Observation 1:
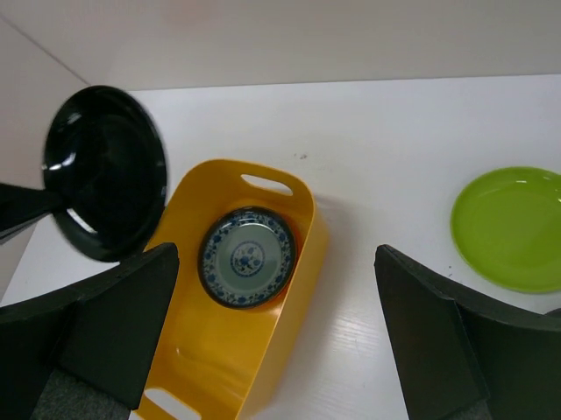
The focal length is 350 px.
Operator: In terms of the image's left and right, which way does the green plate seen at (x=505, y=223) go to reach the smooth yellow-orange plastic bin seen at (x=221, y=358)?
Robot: Left.
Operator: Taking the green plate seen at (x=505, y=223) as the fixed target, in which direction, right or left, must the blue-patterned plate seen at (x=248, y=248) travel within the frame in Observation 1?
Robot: Right.
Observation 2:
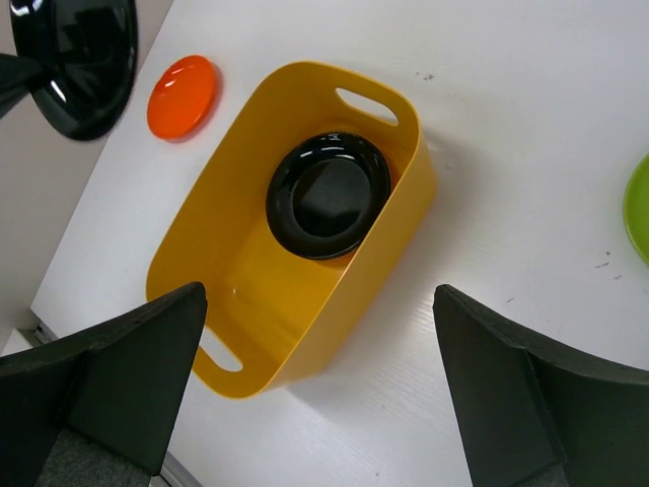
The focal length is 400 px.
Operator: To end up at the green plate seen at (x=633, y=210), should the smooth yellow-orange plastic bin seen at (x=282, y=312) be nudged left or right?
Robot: Right.
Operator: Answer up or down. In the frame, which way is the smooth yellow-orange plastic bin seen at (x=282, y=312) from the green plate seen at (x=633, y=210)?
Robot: Down.
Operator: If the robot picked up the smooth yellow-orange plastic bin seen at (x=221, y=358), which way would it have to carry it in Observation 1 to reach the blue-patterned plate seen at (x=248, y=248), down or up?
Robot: Up.
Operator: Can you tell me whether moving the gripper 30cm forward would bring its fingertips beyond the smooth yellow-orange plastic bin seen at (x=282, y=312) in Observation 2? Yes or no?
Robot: Yes.
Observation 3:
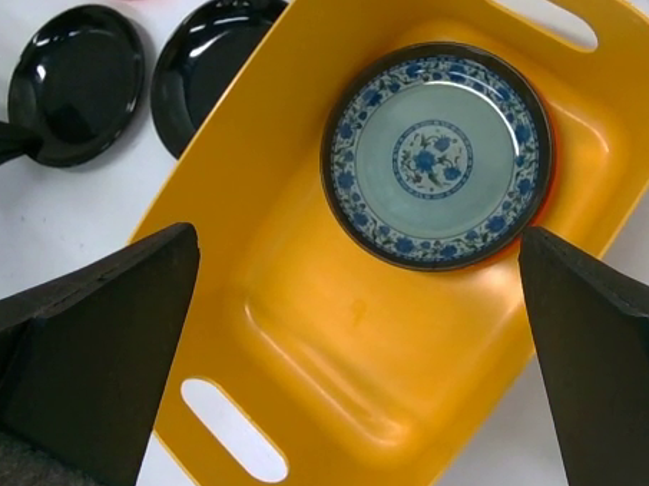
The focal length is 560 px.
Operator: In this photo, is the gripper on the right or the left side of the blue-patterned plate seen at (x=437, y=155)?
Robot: Left.
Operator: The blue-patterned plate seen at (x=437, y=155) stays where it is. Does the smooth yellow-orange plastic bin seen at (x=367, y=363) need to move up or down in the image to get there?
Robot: Up.
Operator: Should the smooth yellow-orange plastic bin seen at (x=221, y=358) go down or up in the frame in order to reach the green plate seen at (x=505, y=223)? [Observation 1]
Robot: Up.
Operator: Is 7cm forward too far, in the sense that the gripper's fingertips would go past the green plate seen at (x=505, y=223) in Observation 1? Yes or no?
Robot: No.
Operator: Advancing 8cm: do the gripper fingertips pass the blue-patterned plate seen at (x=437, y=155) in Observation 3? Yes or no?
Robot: No.
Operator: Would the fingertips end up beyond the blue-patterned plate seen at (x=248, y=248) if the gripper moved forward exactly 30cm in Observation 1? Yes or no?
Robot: Yes.
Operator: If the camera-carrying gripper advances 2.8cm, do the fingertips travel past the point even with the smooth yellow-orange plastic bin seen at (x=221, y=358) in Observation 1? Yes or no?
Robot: No.
